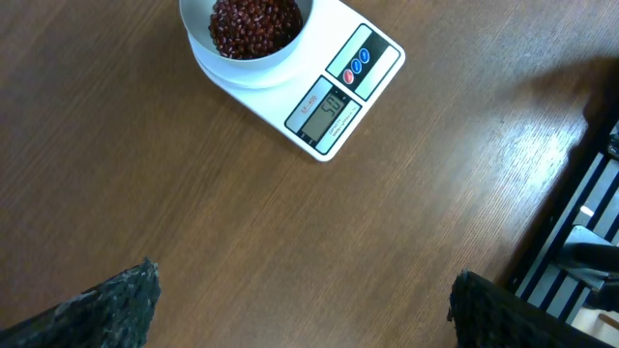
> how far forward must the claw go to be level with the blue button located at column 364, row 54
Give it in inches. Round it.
Still 11 inches.
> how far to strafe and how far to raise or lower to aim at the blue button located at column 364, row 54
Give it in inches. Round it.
2 inches right and 2 inches up in the end effector's frame.
